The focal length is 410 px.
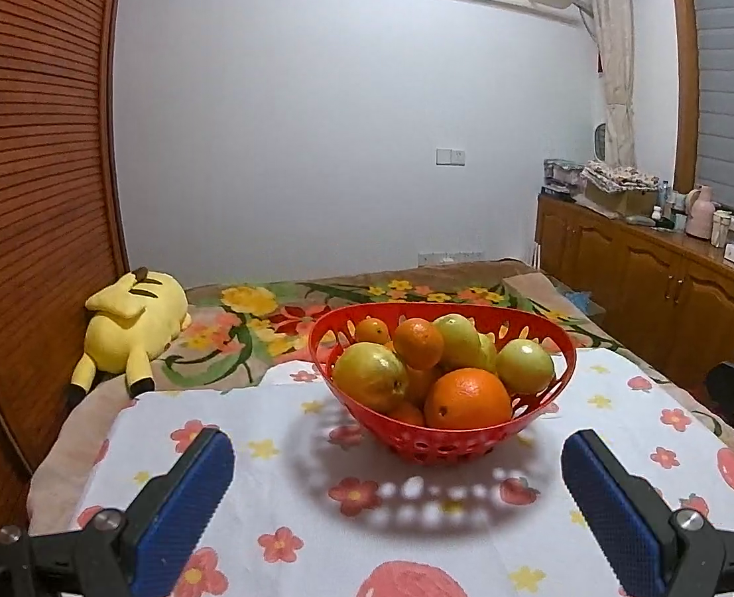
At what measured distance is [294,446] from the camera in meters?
0.374

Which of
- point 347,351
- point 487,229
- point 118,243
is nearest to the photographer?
point 347,351

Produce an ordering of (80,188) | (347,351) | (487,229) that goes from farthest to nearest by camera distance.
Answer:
(487,229) > (80,188) > (347,351)

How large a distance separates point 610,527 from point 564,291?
212.0 cm

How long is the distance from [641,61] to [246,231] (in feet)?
7.931

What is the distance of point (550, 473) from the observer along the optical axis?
1.064 feet

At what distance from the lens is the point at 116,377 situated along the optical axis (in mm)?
849

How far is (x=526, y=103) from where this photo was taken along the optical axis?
205.7 centimetres

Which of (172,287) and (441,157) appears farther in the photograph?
(441,157)

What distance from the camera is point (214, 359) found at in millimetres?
1021

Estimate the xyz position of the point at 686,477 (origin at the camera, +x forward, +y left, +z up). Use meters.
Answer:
(0.282, -0.315, -0.177)

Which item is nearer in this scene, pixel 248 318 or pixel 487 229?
pixel 248 318

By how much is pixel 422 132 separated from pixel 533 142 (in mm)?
694

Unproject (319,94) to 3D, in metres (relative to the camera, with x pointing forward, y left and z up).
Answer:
(1.910, 0.261, 1.051)

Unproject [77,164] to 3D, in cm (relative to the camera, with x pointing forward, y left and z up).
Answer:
(83.8, 77.6, 36.0)

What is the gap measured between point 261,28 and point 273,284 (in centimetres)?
137.2

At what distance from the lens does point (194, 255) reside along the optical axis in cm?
212.9

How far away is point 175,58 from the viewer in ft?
5.538

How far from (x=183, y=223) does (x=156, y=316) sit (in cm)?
125.2

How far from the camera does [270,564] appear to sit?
24.8cm

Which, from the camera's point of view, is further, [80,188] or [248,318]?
[248,318]

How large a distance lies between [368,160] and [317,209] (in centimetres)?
37.5

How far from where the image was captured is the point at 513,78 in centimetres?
199.0
